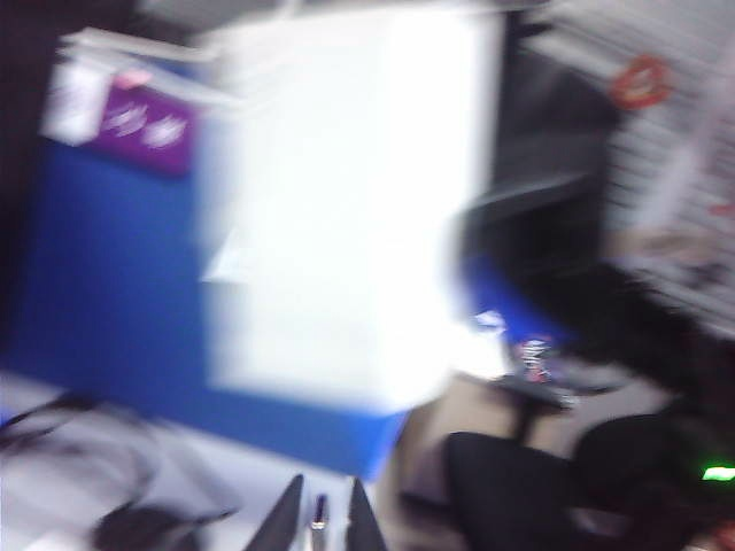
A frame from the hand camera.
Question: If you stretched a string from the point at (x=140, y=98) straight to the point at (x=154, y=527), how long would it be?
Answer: 48.1 cm

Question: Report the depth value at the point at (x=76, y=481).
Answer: 56.6 cm

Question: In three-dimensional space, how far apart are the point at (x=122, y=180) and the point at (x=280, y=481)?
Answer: 44.7 cm

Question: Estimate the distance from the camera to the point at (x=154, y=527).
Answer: 50.7 cm

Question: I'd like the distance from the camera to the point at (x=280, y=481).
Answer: 71.2 cm

